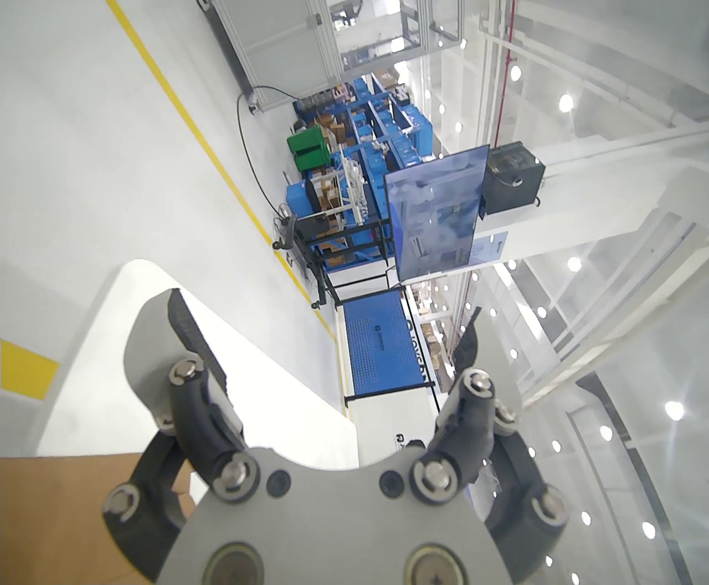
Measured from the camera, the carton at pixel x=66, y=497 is 14.2 centimeters away.
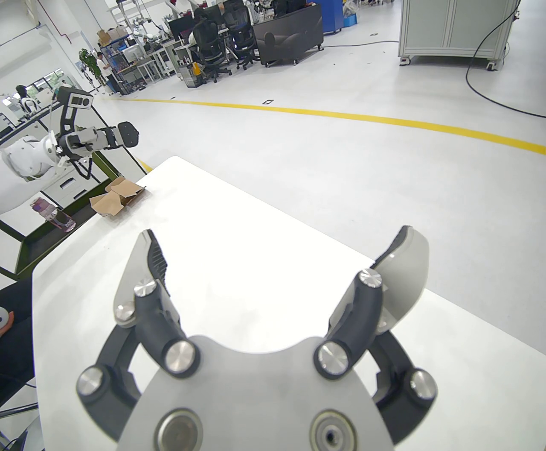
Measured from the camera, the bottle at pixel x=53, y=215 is 79.6 centimeters away.
